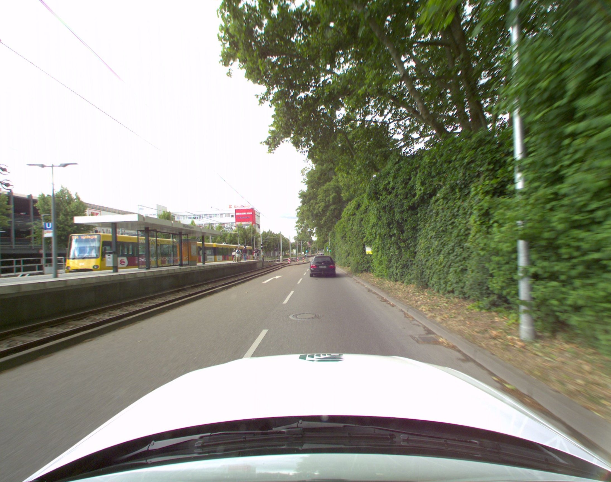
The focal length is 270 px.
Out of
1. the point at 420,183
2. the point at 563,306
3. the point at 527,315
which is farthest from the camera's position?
the point at 420,183

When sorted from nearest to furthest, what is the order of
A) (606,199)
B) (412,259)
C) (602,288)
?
(606,199) < (602,288) < (412,259)

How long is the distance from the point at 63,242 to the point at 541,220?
4590 cm

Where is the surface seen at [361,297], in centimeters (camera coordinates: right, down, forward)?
(201, 197, 936)

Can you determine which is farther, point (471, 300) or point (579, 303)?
point (471, 300)

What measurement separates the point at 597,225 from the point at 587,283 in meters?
0.84

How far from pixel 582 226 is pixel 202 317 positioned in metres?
7.24

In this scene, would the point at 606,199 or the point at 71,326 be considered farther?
the point at 71,326

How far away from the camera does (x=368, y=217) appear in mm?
14234

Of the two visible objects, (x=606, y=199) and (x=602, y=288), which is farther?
(x=602, y=288)

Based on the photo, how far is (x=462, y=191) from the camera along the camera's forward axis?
660cm

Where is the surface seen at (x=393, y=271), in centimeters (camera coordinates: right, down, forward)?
(376, 128, 1128)

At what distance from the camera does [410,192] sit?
8.72 m

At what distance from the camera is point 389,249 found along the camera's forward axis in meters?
10.9

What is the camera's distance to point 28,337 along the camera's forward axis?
6304mm

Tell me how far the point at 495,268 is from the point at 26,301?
11686mm

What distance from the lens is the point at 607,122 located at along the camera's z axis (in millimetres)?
2107

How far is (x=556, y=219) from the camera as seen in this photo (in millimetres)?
3035

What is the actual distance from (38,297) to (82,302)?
4.81 feet

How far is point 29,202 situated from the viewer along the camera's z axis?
41800 mm

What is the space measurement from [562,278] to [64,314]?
12.0m

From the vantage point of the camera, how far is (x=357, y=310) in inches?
283

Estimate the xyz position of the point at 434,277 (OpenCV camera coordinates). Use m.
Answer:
(3.83, 1.08, 7.80)
